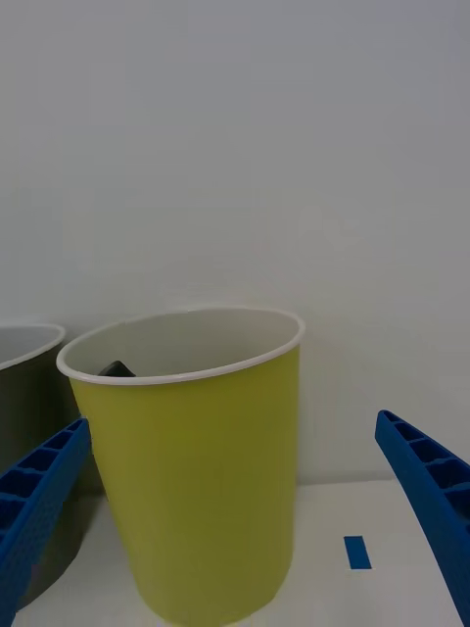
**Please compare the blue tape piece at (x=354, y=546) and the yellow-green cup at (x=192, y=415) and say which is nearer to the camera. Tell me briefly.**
It's the yellow-green cup.

